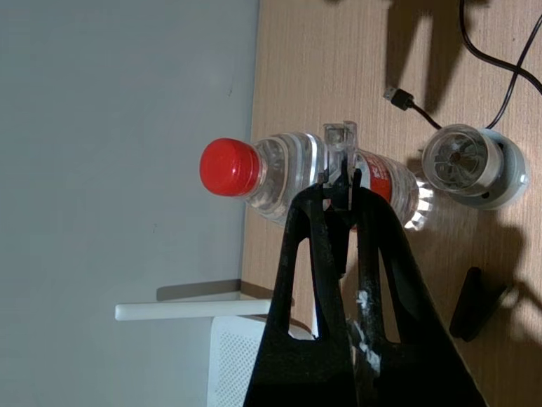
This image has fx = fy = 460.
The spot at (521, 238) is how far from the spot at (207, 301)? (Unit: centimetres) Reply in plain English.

Roughly 32.5 cm.

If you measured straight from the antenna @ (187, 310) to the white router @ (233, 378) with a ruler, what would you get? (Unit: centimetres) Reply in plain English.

Just about 10.3 cm.

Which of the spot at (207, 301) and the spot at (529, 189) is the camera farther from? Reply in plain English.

The spot at (207, 301).

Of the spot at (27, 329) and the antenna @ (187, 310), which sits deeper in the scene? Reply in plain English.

It's the antenna @ (187, 310).

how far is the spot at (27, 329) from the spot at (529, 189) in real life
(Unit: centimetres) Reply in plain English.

About 42.0 cm, straight-line.

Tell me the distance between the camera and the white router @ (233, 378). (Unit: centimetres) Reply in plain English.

Approximately 49.3 cm.

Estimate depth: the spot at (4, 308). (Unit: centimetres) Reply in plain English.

Its depth is about 35.9 cm.

